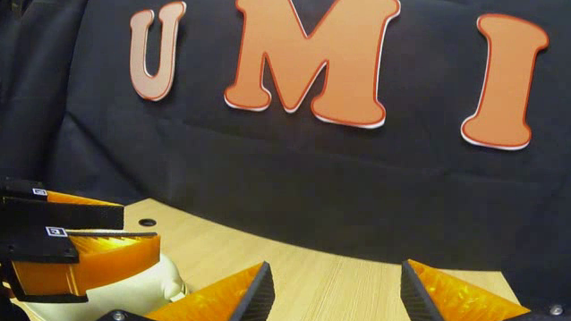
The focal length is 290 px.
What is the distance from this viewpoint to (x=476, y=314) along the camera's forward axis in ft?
0.264

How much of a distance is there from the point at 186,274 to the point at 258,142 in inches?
14.96

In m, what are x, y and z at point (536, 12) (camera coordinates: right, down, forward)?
(0.502, -0.344, 0.343)

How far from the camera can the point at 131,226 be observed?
2.352 feet

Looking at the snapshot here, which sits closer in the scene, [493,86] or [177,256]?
[493,86]

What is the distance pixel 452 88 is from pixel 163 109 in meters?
0.726

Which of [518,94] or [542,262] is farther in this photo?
[542,262]

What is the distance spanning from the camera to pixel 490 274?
1.790 ft

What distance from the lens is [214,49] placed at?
2.104 feet

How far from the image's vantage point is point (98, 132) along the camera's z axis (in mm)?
910

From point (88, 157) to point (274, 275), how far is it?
80.1 cm

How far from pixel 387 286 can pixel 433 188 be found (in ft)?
0.898

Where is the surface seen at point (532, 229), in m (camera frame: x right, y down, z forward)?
(0.563, 0.203, 0.474)

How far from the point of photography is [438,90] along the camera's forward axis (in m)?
0.485

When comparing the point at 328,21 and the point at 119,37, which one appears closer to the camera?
the point at 328,21

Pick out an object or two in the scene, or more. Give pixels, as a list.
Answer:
- suitcase [132,298]

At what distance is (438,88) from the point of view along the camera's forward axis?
1.584ft

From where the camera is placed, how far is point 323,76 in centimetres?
56.0
